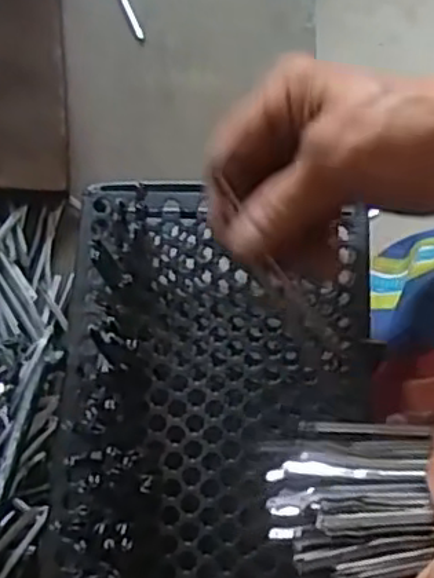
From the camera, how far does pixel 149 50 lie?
1.707 feet

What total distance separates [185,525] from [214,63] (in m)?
0.295

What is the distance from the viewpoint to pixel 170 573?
1.167 ft

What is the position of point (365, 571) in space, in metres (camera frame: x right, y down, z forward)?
(0.055, 0.104, 0.292)

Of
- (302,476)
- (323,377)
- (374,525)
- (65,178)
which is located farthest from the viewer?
(65,178)

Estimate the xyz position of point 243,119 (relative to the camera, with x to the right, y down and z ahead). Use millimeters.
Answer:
(11, -70, 320)

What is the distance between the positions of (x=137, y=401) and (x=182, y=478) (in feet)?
0.139

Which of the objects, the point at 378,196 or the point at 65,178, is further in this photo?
the point at 65,178

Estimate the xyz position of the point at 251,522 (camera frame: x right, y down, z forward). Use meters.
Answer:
(0.016, 0.104, 0.360)

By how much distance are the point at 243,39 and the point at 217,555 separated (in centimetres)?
32.4

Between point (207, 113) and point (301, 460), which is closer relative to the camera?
point (301, 460)

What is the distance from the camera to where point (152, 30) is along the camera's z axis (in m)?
0.523

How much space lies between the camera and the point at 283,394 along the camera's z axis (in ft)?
1.227

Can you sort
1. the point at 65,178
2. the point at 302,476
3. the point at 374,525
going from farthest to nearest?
1. the point at 65,178
2. the point at 302,476
3. the point at 374,525

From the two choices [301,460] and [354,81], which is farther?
[301,460]

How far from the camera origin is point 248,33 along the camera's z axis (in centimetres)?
51.3

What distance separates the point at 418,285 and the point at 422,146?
177 millimetres

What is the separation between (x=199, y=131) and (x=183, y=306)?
15.8 centimetres

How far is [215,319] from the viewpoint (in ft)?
1.271

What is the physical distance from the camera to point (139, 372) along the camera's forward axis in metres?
0.385

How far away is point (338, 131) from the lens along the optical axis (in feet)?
0.966

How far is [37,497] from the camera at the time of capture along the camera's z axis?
42.3 cm

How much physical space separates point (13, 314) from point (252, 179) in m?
0.209
